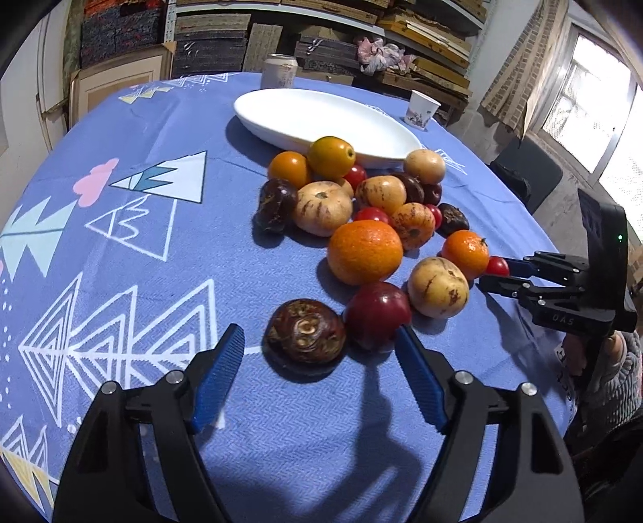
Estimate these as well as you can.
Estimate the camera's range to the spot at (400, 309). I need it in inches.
About 4.9 inches.
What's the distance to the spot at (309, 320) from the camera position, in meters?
About 0.121 meters.
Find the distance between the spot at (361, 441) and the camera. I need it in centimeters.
About 10.6 centimeters.
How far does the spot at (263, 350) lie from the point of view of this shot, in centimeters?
About 12.8 centimeters.
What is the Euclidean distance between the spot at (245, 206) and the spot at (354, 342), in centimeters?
About 13.3 centimeters.
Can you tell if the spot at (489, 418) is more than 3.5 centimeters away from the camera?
Yes.
